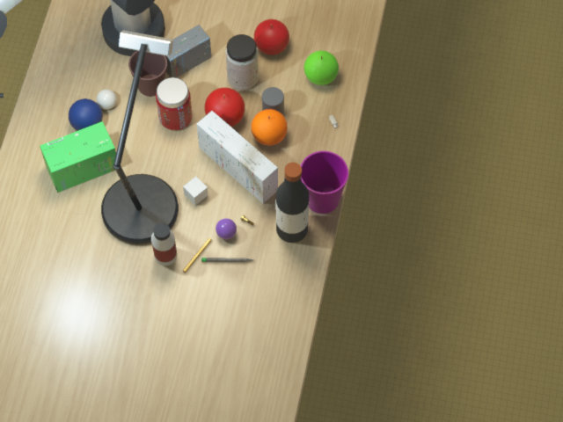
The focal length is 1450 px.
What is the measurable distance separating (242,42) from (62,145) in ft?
1.30

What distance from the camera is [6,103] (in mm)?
3703

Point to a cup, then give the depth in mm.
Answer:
[149, 72], 2879 mm

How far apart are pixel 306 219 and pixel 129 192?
32.7 centimetres

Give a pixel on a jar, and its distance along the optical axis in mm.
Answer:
[242, 61], 2779 mm

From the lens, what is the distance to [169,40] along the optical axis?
2498mm

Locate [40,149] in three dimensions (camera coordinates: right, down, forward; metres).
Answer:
(-0.452, -0.117, 2.722)

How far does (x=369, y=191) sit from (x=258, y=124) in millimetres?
870

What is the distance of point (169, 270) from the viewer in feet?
8.83

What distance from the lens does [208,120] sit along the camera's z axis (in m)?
2.73

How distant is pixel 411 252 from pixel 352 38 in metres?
0.76

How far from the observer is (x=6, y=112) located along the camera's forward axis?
3690mm

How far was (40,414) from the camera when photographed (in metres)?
2.56

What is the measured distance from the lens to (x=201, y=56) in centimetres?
288.0

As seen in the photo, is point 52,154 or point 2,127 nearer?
point 52,154

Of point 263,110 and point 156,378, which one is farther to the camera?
point 263,110

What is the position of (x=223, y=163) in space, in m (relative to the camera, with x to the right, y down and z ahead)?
(-0.110, -0.091, 2.765)

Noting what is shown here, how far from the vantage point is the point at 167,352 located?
2.62 m
